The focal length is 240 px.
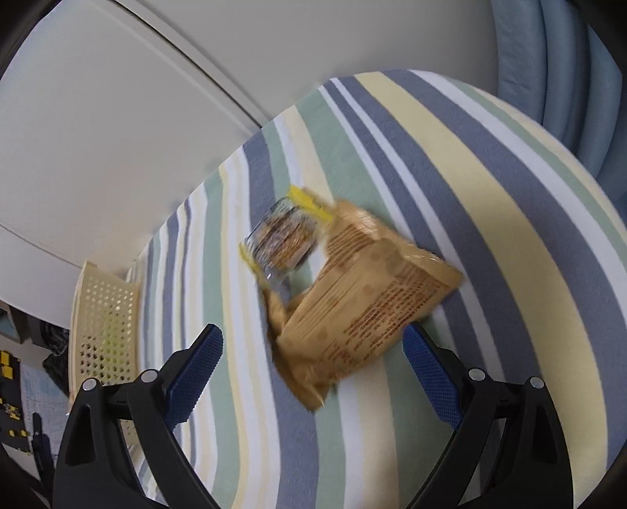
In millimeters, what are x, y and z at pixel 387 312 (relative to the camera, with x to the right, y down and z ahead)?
(35, 26, 106)

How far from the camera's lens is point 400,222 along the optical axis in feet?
0.457

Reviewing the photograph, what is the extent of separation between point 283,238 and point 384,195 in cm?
7.3

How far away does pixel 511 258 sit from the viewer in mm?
94

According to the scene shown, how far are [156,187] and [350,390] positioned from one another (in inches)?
13.05

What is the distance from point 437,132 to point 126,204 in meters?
0.389

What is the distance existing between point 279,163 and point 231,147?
0.098 metres

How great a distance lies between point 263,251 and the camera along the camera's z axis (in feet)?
0.519

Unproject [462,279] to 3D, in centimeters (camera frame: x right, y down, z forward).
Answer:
(7.7, 1.2, 10.8)

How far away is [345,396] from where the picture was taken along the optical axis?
0.118 meters

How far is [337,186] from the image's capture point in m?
0.176

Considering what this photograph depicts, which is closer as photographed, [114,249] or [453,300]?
[453,300]

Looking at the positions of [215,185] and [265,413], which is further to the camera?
[215,185]

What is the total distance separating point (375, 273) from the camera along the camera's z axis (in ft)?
0.357

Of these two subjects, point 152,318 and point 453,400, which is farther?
point 152,318

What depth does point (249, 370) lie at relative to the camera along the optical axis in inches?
6.19

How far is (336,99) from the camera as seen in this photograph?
0.215 meters
